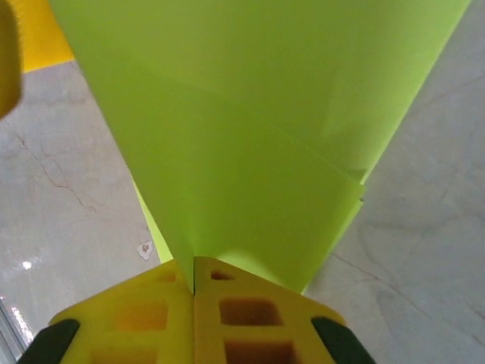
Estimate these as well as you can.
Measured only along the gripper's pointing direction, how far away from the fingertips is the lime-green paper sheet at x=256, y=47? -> 0.9 cm.
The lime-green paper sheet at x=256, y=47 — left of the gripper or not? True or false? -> False.
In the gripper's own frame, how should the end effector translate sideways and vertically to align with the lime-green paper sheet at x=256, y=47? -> 1.2 cm right, 5.5 cm up.
